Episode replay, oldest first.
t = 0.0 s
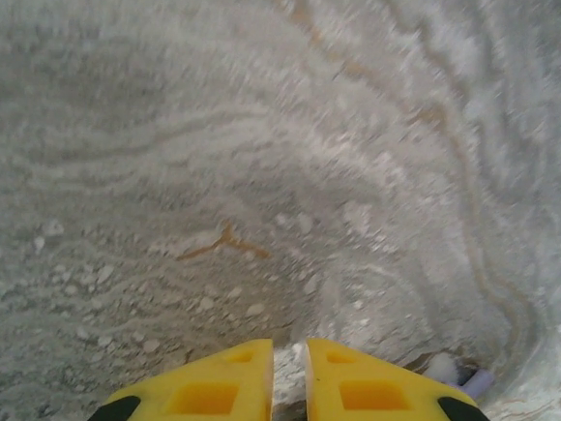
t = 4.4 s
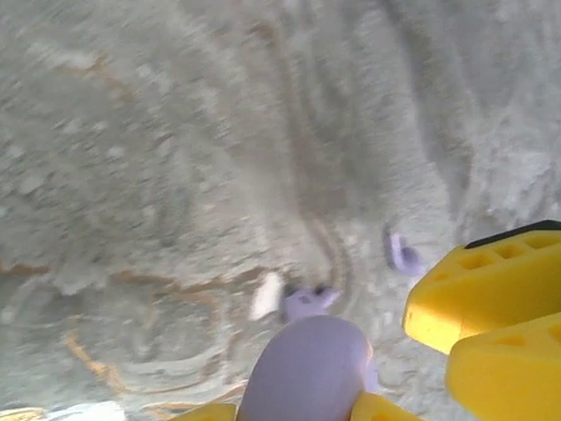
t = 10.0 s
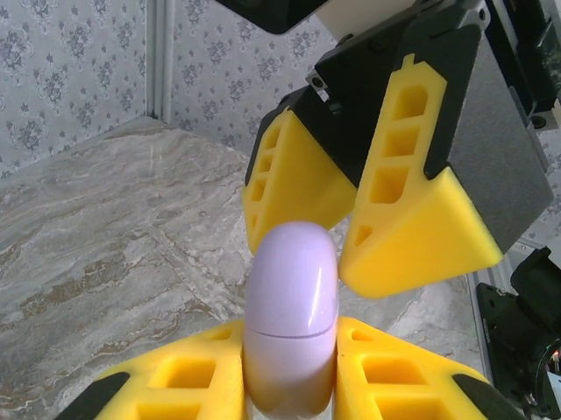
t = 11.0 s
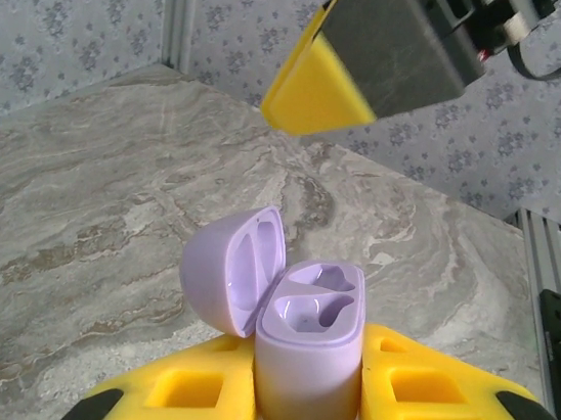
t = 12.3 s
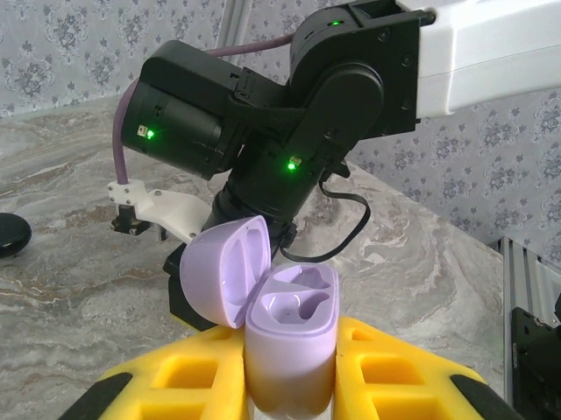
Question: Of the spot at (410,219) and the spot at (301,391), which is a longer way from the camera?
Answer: The spot at (410,219).

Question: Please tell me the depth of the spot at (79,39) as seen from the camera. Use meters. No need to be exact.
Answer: 0.51 m.

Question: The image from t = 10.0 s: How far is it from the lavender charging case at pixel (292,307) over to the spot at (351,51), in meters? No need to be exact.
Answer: 0.10 m.

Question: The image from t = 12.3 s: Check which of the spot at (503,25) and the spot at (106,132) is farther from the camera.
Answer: The spot at (106,132).

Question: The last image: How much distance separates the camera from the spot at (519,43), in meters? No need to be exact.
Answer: 0.17 m.

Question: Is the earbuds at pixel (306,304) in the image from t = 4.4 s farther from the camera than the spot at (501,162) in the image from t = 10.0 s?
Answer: Yes.

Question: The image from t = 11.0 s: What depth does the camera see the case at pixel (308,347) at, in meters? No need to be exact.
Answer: 0.07 m.

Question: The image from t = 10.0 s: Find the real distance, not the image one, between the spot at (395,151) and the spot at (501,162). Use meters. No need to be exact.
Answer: 0.03 m.

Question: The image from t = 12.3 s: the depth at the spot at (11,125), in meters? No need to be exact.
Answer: 0.45 m.

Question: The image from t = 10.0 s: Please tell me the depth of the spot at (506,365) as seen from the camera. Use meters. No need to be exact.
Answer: 0.43 m.

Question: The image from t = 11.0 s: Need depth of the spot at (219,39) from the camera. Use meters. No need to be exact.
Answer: 0.78 m.

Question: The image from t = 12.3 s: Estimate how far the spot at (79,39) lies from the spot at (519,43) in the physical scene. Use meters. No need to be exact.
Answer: 0.58 m.

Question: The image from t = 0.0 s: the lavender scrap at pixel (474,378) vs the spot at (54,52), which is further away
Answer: The lavender scrap at pixel (474,378).

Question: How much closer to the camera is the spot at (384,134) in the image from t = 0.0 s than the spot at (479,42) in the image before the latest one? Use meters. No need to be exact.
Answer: 0.06 m.

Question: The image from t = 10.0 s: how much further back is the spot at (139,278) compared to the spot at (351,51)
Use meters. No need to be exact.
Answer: 0.29 m.

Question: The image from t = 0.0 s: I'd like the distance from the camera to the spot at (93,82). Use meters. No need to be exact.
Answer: 0.07 m.

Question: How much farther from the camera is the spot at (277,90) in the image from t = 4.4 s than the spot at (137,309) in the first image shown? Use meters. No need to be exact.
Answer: 0.09 m.

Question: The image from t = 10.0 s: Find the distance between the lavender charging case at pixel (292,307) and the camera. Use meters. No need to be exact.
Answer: 0.07 m.

